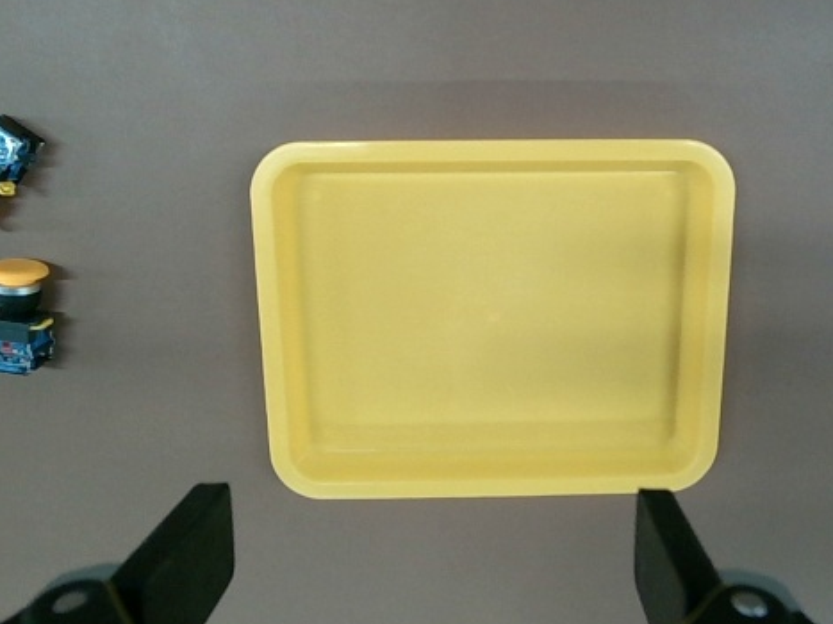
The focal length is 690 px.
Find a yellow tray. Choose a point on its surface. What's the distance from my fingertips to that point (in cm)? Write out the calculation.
Where the fingertips would meet: at (442, 505), depth ≈ 16.4 cm
Yellow tray: at (493, 314), depth ≈ 51.6 cm
Ahead = object depth − fingertip depth = 51.6 − 16.4 = 35.2 cm
Right of the fingertips ≈ 1.5 cm
Down from the fingertips ≈ -1.5 cm
Total distance = √(ahead² + right² + down²) = √(35.2² + 1.5² + (-1.5)²) = 35.3 cm
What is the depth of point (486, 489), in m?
0.517
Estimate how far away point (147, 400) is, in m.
0.525
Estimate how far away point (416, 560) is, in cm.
55.4
